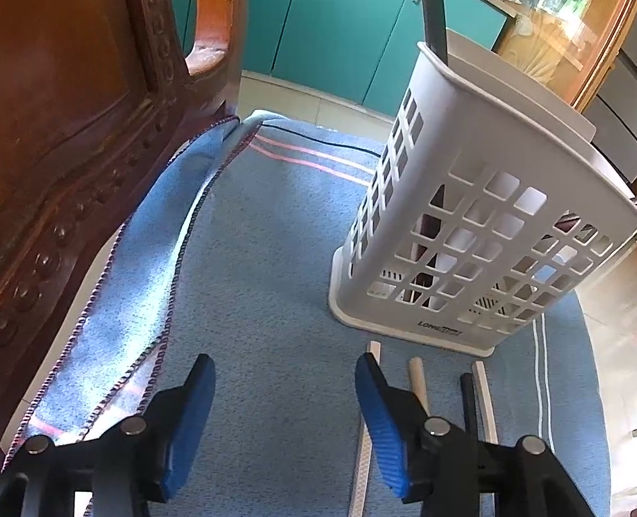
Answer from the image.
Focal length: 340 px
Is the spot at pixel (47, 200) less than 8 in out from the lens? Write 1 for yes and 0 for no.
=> 1
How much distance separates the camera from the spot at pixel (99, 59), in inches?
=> About 3.7 in from the camera.
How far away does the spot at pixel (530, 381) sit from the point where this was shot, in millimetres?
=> Roughly 218 mm from the viewpoint.
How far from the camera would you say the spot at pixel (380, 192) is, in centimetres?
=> It's roughly 16.6 cm from the lens.
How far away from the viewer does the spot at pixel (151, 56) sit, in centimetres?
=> The depth is 12.0 cm.
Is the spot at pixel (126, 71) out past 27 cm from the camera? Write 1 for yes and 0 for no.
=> 0
